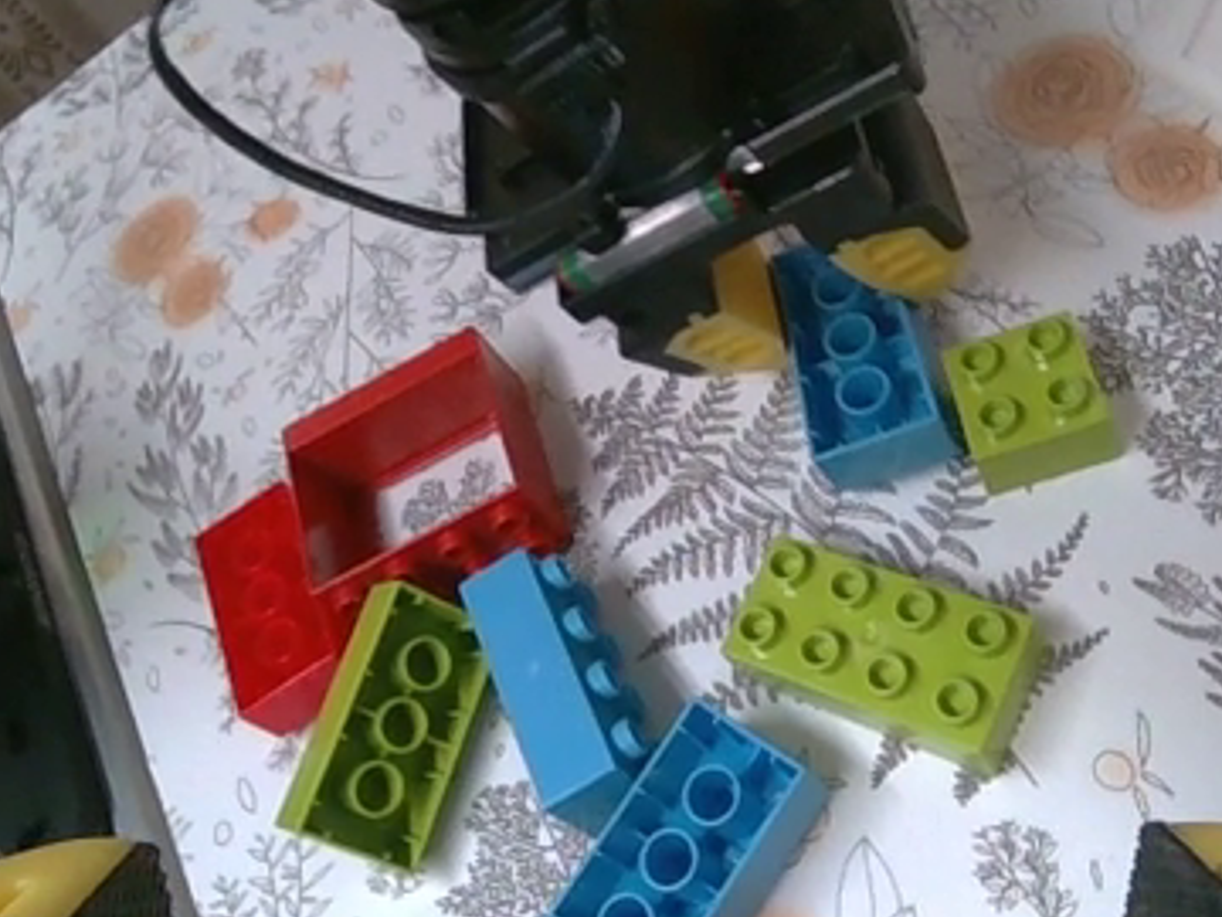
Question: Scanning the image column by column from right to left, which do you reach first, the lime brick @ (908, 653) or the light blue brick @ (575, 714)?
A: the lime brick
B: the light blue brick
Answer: A: the lime brick

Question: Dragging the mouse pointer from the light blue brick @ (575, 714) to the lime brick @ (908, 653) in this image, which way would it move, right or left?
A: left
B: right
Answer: B: right

